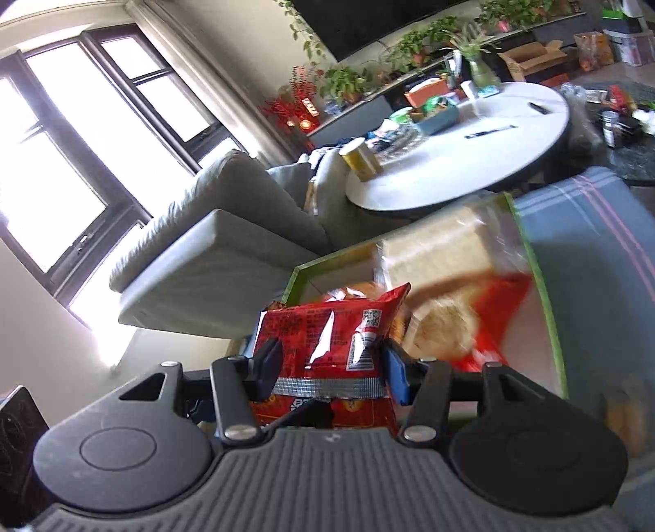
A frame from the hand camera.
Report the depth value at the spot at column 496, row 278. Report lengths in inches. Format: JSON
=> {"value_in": 8.1}
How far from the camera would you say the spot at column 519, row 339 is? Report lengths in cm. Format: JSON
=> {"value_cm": 20.0}
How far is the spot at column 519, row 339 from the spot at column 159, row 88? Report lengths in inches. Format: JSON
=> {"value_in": 92.0}
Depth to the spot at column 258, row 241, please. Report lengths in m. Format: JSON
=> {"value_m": 0.556}
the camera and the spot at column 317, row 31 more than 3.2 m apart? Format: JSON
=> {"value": false}
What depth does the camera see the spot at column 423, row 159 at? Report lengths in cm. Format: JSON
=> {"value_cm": 75.2}
